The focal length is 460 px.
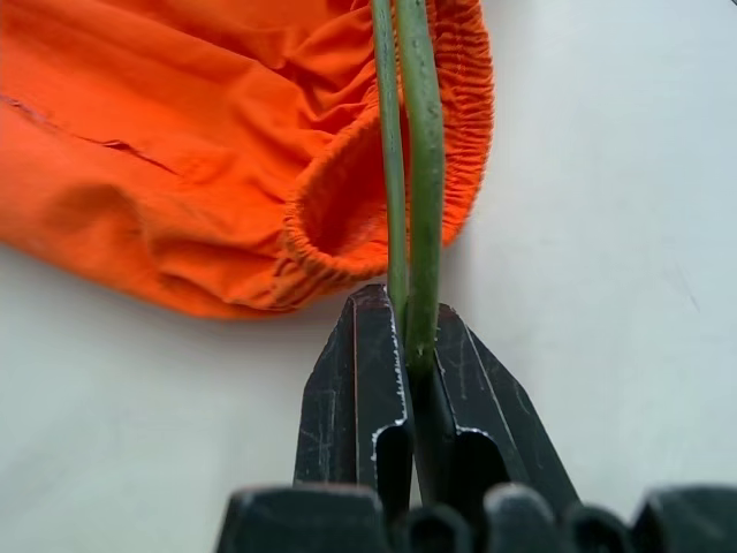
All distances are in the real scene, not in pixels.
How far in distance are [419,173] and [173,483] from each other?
11.1 cm

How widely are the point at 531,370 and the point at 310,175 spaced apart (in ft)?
0.30

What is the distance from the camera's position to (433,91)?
6.7 cm

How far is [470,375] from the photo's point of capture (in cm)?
6.7

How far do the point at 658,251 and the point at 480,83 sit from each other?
10.0 cm

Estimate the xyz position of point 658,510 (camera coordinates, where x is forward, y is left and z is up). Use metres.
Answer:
(0.048, -0.032, -0.025)

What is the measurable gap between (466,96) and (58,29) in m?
0.14

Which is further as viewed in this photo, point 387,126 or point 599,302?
point 599,302

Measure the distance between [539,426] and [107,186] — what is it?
0.404ft

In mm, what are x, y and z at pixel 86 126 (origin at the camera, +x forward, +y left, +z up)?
(145, 88, 47)

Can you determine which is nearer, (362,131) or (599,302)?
(362,131)

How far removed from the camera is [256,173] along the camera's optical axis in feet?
0.45

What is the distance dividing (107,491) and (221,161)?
0.322 ft

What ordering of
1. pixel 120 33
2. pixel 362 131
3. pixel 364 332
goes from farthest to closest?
pixel 120 33, pixel 362 131, pixel 364 332

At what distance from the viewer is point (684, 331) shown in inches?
6.12

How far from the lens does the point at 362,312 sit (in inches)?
2.97

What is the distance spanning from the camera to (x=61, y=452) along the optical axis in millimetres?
125

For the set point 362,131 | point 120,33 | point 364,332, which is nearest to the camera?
point 364,332

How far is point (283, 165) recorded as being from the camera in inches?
5.48

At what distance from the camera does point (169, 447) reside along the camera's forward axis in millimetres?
127

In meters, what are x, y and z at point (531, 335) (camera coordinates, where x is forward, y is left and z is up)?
(0.149, -0.056, -0.020)

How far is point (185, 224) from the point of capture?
119 millimetres

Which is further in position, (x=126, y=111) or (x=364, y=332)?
(x=126, y=111)
